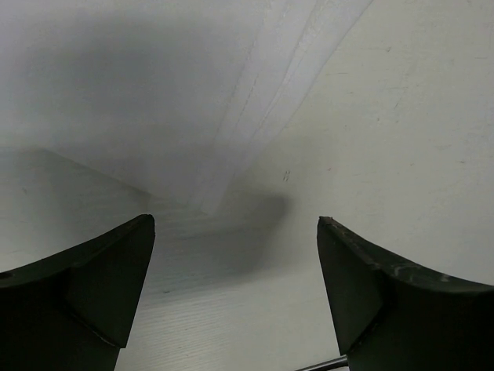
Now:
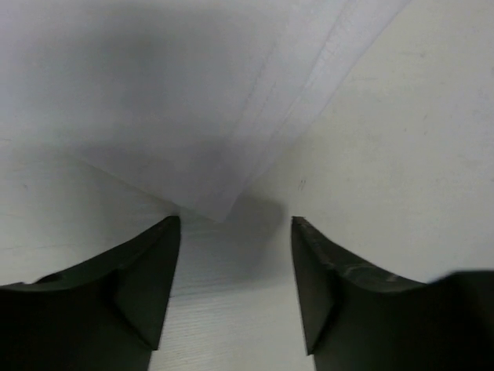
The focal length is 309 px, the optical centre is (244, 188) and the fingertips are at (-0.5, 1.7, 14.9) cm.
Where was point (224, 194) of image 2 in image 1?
[213, 189]
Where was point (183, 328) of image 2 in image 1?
[183, 321]
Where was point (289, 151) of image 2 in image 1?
[272, 144]
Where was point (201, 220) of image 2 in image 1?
[192, 214]
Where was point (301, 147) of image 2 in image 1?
[282, 139]
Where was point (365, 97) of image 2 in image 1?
[339, 90]
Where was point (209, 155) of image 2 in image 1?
[197, 153]
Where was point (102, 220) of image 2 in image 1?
[97, 220]
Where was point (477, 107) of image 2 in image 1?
[442, 95]
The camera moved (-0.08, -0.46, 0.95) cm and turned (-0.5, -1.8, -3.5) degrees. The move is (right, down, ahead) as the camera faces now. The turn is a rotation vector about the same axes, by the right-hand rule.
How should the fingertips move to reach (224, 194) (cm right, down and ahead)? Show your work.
In image 1: (213, 189)
Lens distortion: small
Without the rotation = (213, 189) rotated by (0.5, 1.8, 3.5) degrees = (223, 185)
Disparity in y = 185 - 194 = -9 px, too small to triangulate
Depth ≈ 14.7 cm
Right of the camera = (x - centre x) × depth / focal length = (224 - 244) × 14.7 / 309 = -1.0 cm
Down from the camera = (y - centre y) × depth / focal length = (194 - 188) × 14.7 / 309 = 0.3 cm
From the fingertips = (right, down, depth) - fingertips = (-1.0, 0.3, 14.7) - (-0.5, 1.7, 14.9) = (-0.5, -1.4, -0.2) cm
Between the fingers? maybe
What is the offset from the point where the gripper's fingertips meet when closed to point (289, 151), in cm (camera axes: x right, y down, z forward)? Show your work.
In image 1: (272, 144)
Lens distortion: small
Without the rotation = (272, 144) rotated by (0.5, 1.8, 3.5) degrees = (285, 143)
Disparity in y = 143 - 151 = -8 px, too small to triangulate
Depth ≈ 14.2 cm
Right of the camera = (x - centre x) × depth / focal length = (289 - 244) × 14.2 / 309 = 2.1 cm
Down from the camera = (y - centre y) × depth / focal length = (151 - 188) × 14.2 / 309 = -1.7 cm
From the fingertips = (right, down, depth) - fingertips = (2.1, -1.7, 14.2) - (-0.5, 1.7, 14.9) = (2.6, -3.4, -0.7) cm
Between the fingers? no
